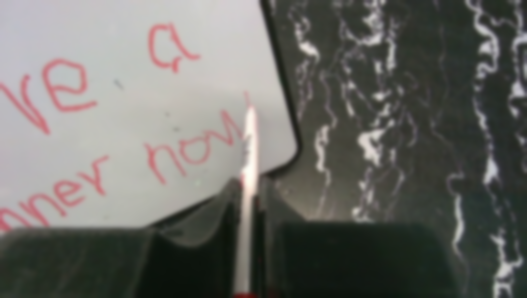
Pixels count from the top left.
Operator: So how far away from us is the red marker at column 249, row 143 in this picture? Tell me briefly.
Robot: Looks like 162 millimetres.
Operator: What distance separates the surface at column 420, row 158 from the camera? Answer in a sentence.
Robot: The surface at column 420, row 158 sits about 283 millimetres away.
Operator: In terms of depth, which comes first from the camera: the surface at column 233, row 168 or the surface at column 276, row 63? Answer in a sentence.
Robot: The closer one is the surface at column 276, row 63.
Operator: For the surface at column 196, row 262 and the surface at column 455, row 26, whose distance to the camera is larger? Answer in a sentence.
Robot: The more distant is the surface at column 455, row 26.
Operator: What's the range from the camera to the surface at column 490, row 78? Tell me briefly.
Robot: 311 millimetres, roughly.
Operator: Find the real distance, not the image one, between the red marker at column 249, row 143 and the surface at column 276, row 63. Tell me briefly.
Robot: Straight line: 69 millimetres.
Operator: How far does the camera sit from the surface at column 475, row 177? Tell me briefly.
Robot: About 276 millimetres from the camera.
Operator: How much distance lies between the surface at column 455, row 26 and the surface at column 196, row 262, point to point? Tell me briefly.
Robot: Roughly 422 millimetres.
